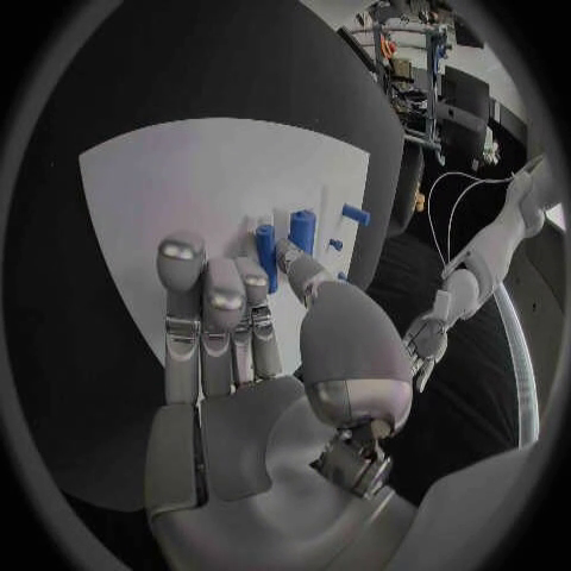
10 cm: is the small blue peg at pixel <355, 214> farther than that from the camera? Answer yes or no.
yes
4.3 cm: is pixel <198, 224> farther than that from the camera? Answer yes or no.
yes
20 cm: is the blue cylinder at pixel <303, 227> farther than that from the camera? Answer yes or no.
no
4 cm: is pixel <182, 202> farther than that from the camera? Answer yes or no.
yes
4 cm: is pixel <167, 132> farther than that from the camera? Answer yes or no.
yes
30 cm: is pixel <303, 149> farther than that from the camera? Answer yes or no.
no
